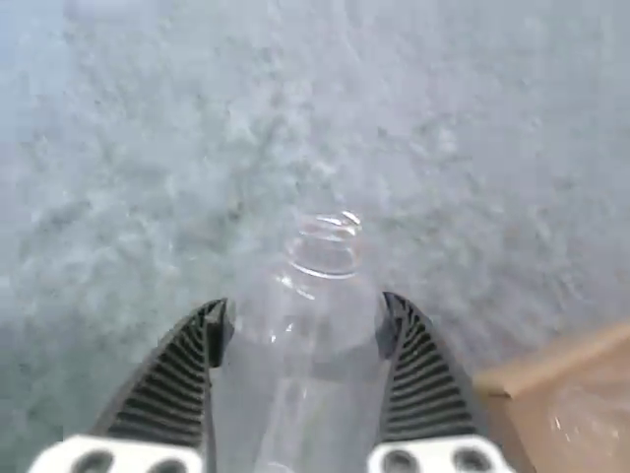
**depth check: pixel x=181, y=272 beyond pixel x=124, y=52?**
no

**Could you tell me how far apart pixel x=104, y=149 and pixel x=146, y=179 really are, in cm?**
2.8 centimetres

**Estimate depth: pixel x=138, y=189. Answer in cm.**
23.0 centimetres

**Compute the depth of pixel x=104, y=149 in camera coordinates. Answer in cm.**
23.5 centimetres

